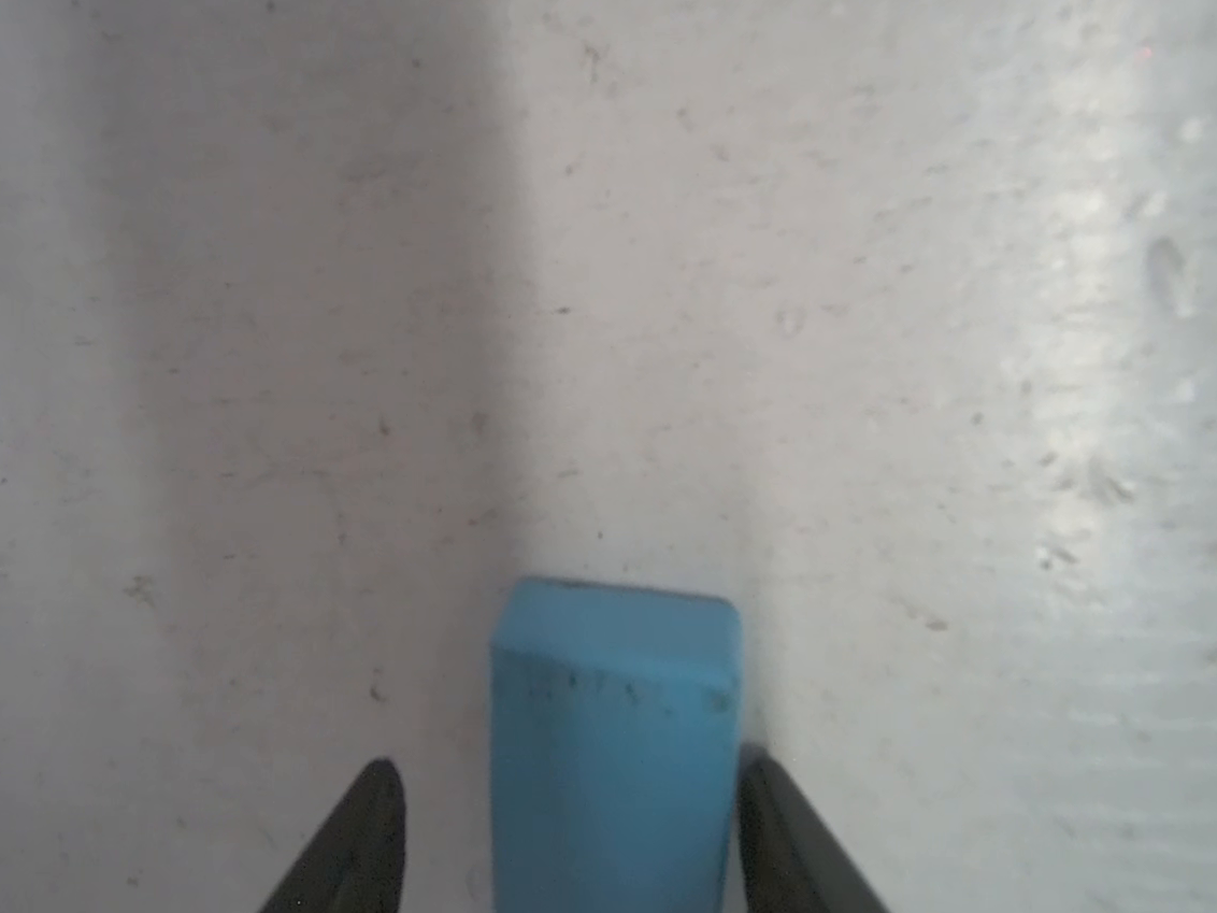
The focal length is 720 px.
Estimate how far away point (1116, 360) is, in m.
0.07
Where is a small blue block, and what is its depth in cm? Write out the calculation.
Position in the image: (634, 873)
Endpoints: (491, 773), (736, 777)
Size in pixels = sqrt((736 - 491)**2 + (777 - 773)**2) = 245 px
True size ~ 2.6 cm
Distance = focal length * true size / size in pixels = 720 * 2.6 / 245 = 7.6 cm
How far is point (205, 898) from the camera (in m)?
0.11
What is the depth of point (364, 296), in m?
0.08
